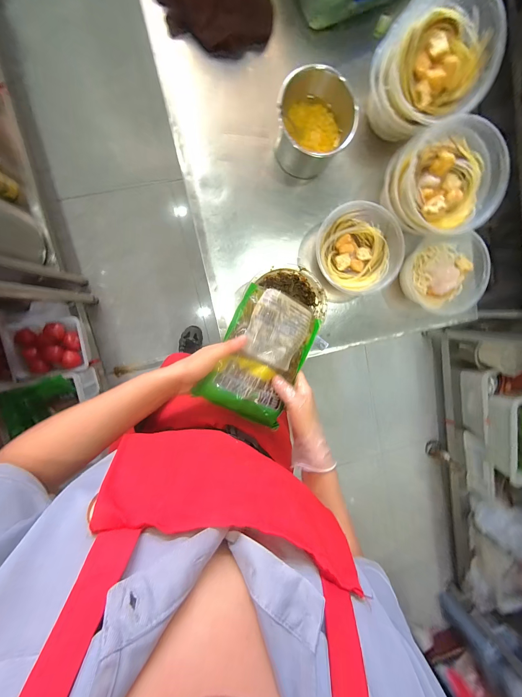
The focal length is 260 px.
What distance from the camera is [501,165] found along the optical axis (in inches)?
16.89

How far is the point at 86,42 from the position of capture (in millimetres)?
1236

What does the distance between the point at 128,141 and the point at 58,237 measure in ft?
2.807

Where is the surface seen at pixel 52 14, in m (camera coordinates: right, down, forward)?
(-0.891, -1.430, 1.126)

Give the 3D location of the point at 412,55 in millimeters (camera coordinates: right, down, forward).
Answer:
(246, -474, 425)

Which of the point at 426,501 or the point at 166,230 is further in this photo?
the point at 426,501

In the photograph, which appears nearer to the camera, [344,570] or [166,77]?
[344,570]

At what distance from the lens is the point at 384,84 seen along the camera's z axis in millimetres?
455

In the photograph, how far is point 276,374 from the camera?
0.400 meters

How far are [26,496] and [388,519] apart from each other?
6.380 feet

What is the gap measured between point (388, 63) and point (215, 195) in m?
0.358

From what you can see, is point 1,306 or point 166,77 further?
point 1,306

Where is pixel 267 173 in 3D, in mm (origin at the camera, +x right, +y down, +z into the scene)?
(13, -348, 525)

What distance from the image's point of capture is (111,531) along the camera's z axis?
185 mm

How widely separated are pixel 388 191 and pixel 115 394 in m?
0.570

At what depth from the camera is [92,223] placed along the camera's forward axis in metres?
1.206

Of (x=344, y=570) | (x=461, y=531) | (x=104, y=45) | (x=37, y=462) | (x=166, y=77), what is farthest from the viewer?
(x=461, y=531)

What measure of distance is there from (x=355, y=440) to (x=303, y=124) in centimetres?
151.4

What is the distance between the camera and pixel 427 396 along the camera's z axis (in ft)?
4.988

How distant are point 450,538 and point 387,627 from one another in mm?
2016

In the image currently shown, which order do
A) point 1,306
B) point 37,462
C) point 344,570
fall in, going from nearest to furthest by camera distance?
point 344,570 → point 37,462 → point 1,306

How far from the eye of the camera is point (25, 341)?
1.026m

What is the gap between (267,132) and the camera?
1.682 ft
